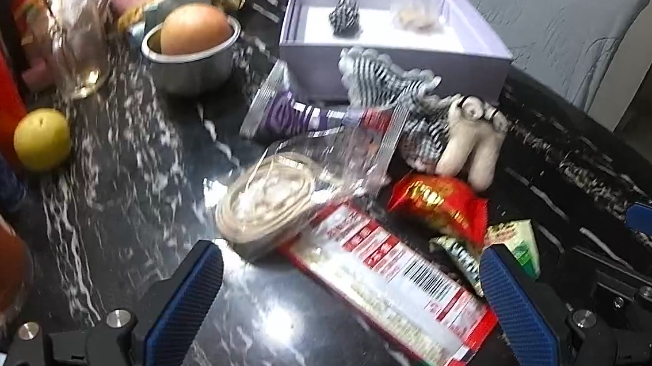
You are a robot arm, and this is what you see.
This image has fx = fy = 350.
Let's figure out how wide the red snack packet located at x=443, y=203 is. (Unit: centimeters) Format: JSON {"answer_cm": 3.6}
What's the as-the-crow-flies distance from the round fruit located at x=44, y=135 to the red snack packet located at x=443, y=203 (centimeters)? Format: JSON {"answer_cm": 31.3}
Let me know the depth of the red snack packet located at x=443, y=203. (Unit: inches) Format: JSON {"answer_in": 8.4}
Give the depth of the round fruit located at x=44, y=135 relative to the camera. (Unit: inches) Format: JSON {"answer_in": 8.3}
